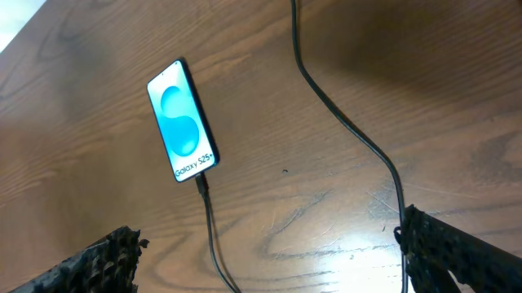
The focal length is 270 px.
fingertips → the phone at pixel [188, 137]: 274 millimeters
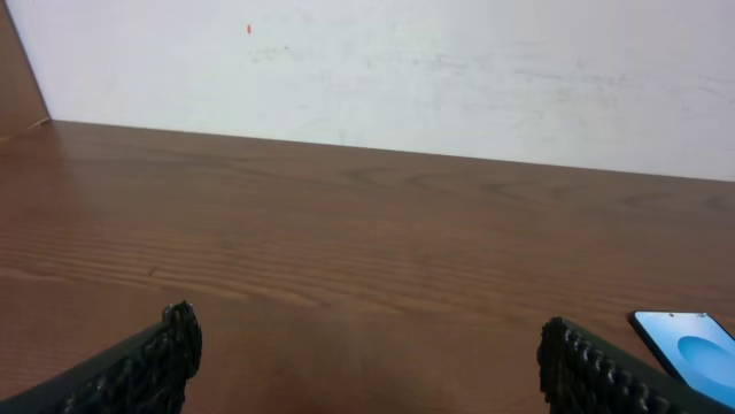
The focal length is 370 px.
fingertips → the phone at pixel [690, 343]: 343 millimeters
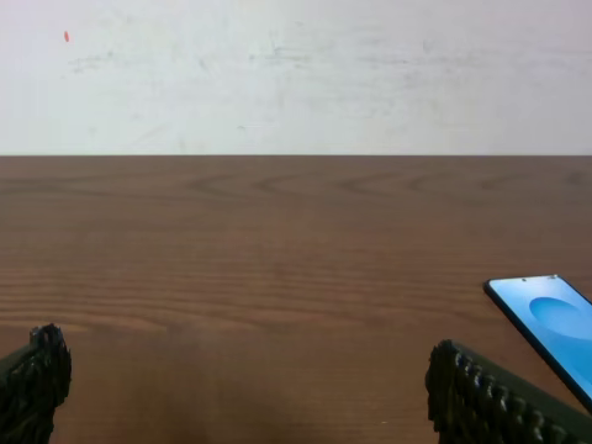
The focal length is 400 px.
fingertips → the phone at pixel [581, 343]: 332 millimeters
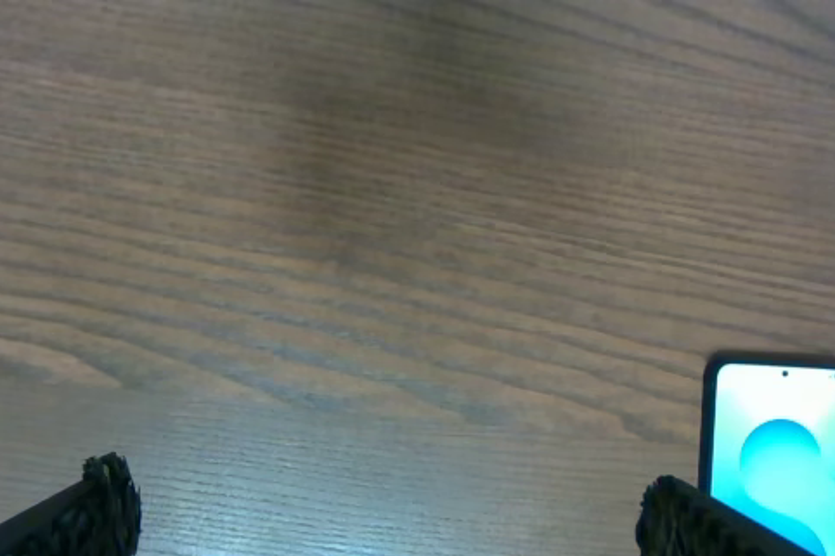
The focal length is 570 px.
fingertips → the phone at pixel [778, 397]: 265 millimeters
